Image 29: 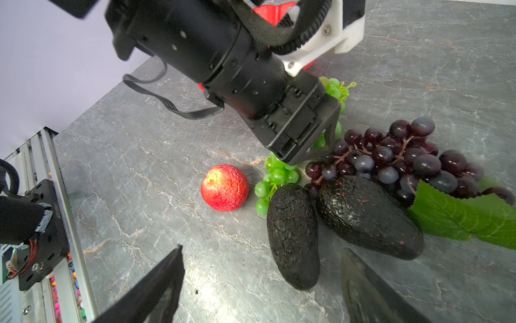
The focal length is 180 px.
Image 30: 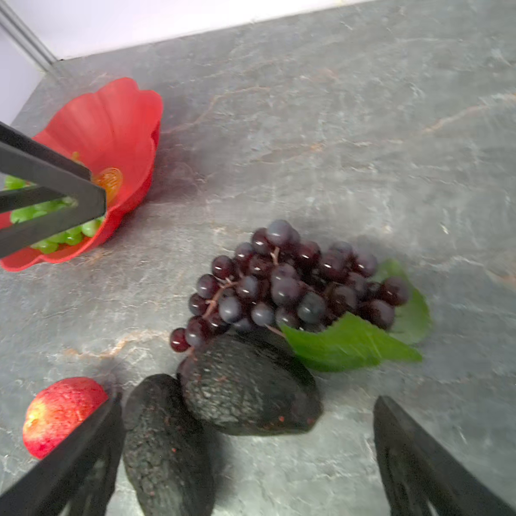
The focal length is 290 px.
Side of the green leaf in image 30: right.
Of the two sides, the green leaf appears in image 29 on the right.
